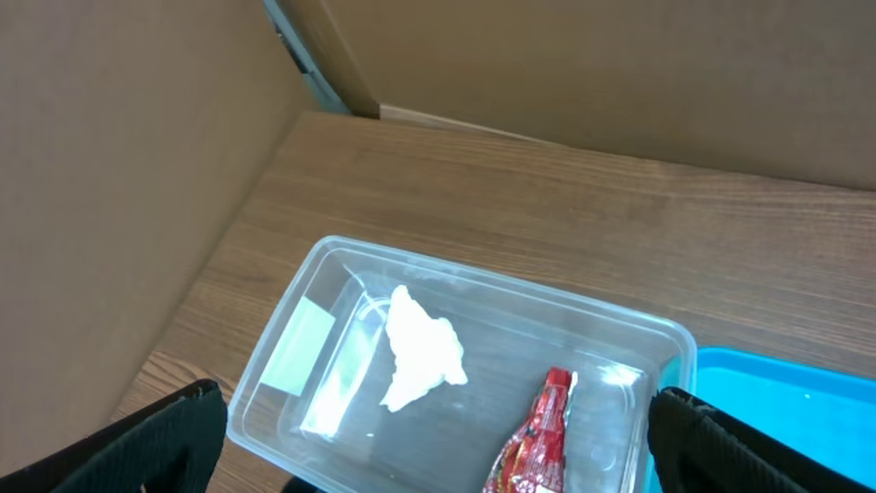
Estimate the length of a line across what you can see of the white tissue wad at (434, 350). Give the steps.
True size ≈ 6.2 cm
Opposite edges: (391, 348), (461, 352)
Size in pixels = √((461 - 391)² + (352 - 348)²) = 70 px
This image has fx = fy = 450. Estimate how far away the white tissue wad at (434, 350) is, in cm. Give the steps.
Depth = focal length × true size / size in pixels = 450 × 6.2 / 70 = 39.9 cm
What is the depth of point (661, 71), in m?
0.40
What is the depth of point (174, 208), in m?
0.53
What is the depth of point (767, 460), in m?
0.06
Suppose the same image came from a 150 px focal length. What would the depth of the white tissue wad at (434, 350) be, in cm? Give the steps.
Depth = focal length × true size / size in pixels = 150 × 6.2 / 70 = 13.3 cm
